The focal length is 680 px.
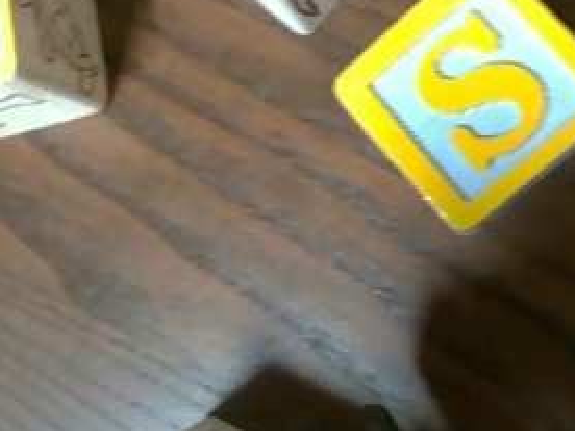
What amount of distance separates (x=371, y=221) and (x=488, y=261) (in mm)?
23

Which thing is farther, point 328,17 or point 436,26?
point 328,17

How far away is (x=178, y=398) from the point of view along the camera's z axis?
0.137 meters

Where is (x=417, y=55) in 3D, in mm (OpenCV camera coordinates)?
(19, -23, 97)

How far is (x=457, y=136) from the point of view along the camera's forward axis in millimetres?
95

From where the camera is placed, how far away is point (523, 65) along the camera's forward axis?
0.093m

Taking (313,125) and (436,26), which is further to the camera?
(313,125)

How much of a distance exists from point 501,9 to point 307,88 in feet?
0.154

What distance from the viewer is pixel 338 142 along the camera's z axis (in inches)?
5.14

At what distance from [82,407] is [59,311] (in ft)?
0.068

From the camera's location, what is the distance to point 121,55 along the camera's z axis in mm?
145

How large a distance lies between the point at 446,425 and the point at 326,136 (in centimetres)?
5.9

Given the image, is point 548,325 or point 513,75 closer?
point 513,75

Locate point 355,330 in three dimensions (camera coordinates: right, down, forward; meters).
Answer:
(0.013, 0.022, 0.128)

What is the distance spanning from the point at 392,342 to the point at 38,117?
85 millimetres

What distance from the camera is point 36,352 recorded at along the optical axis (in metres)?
0.147

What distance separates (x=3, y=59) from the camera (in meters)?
0.117

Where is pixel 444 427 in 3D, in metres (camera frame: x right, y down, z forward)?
(0.029, 0.039, 0.122)

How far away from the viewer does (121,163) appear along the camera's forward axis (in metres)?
0.143

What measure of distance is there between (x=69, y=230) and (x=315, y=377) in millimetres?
61

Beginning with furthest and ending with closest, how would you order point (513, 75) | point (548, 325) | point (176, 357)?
1. point (176, 357)
2. point (548, 325)
3. point (513, 75)

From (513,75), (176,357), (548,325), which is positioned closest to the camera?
(513,75)

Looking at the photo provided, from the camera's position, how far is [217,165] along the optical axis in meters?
0.137
